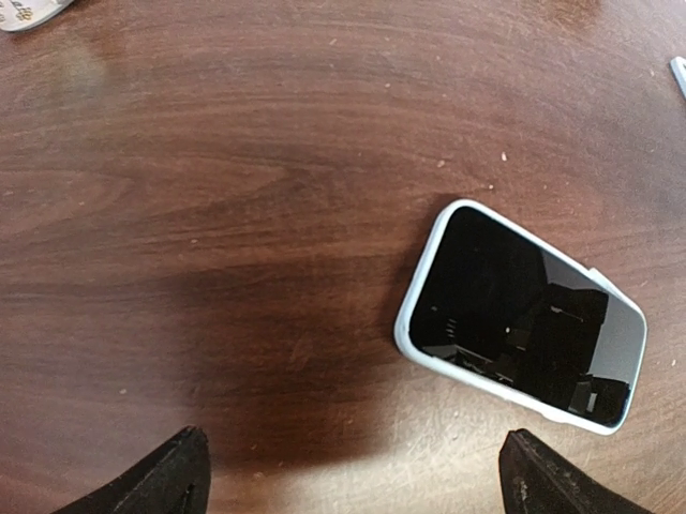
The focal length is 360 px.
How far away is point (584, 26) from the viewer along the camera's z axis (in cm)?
21.7

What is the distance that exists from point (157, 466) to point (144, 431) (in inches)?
3.03

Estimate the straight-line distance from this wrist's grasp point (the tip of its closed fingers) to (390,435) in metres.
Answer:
0.057

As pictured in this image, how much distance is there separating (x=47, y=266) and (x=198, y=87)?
0.114 meters

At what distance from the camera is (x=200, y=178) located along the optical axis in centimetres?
14.7

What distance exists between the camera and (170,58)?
0.500 ft

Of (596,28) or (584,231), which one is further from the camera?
(596,28)

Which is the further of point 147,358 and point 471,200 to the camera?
point 471,200

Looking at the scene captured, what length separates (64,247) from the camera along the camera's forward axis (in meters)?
0.131

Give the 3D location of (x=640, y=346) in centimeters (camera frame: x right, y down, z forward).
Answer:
(16.8, 4.6, 16.2)

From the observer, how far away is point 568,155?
0.606 feet

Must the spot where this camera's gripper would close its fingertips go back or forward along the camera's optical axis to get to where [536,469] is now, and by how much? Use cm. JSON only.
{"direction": "back", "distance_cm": 2.2}

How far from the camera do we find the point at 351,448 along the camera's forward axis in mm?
141

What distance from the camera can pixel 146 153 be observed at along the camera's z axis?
0.472 feet

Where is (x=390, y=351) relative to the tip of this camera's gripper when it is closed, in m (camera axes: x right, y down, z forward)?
(0.015, -0.017, 0.057)

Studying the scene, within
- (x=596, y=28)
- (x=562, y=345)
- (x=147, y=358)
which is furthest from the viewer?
(x=596, y=28)

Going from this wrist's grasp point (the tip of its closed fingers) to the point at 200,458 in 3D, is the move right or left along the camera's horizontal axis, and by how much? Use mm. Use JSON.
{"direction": "left", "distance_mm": 45}

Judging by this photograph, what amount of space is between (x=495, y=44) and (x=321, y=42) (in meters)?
0.113

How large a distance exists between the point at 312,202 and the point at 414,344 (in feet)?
0.239

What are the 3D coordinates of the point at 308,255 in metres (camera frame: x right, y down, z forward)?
(-0.019, -0.005, 0.150)

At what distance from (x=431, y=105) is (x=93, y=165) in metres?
0.172

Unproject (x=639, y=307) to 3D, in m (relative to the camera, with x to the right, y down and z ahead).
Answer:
(0.182, 0.025, 0.179)

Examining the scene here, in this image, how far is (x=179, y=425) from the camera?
130mm

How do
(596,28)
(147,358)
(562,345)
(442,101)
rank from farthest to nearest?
(596,28), (442,101), (562,345), (147,358)

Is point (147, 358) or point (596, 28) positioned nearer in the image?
point (147, 358)

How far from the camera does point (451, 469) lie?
5.74 inches

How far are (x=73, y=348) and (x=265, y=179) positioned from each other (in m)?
0.117
